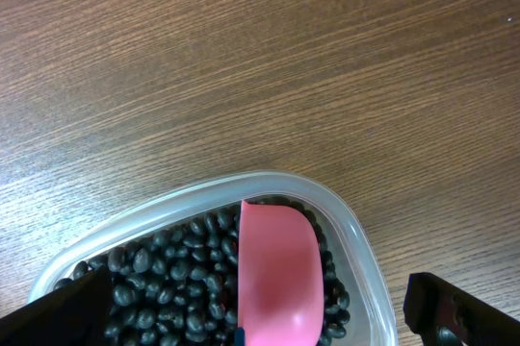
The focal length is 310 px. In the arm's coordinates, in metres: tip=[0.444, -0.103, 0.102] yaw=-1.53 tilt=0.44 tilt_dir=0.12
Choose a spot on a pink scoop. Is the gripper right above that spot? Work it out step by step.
Pink scoop: at (280, 268)
Spot straight below the gripper: (266, 255)
Gap right in the picture ≈ 0.006 m
Gap up in the picture ≈ -0.005 m
Picture right, in the arm's axes = (cos(yaw), sin(yaw)) = (cos(-1.53), sin(-1.53)) = (0.041, -0.999)
Picture up, in the arm's axes = (-sin(yaw), cos(yaw)) = (0.999, 0.041)
Move = gap right × picture right + gap up × picture up = 0.006 × (0.041, -0.999) + (-0.005) × (0.999, 0.041) = (-0.005, -0.006) m
Goal = tip + move = (0.444, -0.103) + (-0.005, -0.006) = (0.439, -0.109) m
Distance to move = √((-0.005)² + (-0.006)²) = 0.008 m
Lined up (within 0.02 m)? 0.008 < 0.02, so yes
